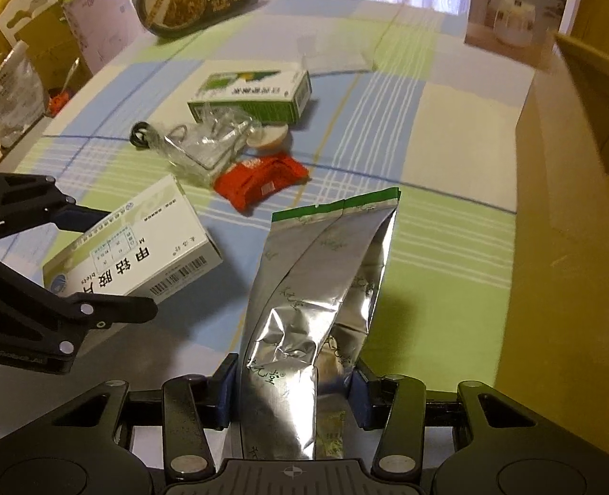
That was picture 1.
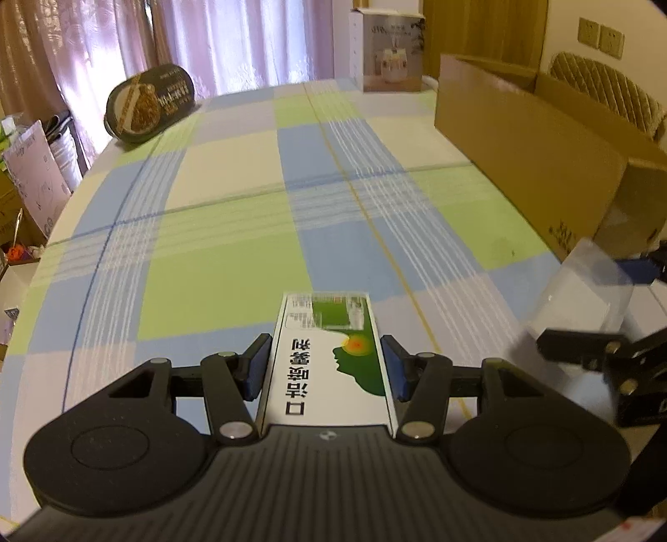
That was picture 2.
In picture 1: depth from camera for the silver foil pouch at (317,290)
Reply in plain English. That's 114 millimeters.
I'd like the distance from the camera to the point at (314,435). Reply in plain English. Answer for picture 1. Depth: 89 millimeters.
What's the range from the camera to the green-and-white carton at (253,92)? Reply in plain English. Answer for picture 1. 317 millimeters, roughly.
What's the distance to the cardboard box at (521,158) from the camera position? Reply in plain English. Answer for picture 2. It's about 273 millimeters away.
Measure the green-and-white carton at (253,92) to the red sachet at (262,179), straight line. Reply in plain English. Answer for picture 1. Looks like 102 millimeters.
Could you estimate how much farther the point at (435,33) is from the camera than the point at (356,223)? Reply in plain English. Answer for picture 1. Around 313 millimeters deeper.
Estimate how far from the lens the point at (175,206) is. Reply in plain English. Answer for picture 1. It's roughly 210 millimeters from the lens.
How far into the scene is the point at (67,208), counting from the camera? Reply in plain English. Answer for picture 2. It's roughly 347 millimeters from the lens.
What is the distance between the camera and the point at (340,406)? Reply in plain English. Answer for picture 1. About 105 millimeters from the camera.
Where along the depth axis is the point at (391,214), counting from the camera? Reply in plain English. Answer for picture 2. Estimated at 301 millimeters.
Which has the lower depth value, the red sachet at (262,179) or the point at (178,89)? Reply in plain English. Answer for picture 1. Going with the red sachet at (262,179).
